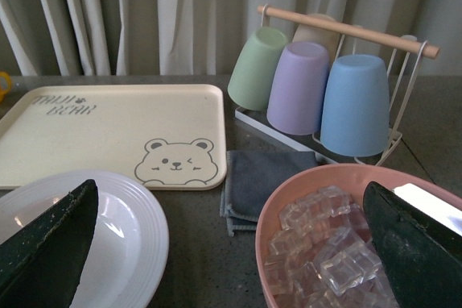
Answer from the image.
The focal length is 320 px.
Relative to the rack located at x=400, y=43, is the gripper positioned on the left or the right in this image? left
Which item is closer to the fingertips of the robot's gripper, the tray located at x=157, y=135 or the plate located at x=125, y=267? plate
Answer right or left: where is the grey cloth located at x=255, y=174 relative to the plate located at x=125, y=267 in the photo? right
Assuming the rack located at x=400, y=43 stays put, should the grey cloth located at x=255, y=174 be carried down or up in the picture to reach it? up
